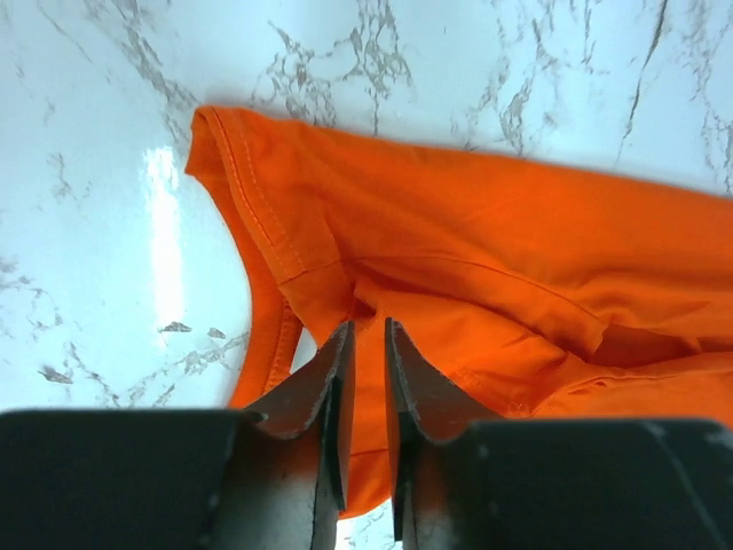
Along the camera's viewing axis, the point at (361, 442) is 0.262 meters out.
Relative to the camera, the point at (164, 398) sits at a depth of 0.242 meters.
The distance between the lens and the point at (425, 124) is 0.224 meters.
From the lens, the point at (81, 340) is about 0.221 meters away.
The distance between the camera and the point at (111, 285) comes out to 0.215 meters.
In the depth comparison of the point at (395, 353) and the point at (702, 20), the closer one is the point at (395, 353).
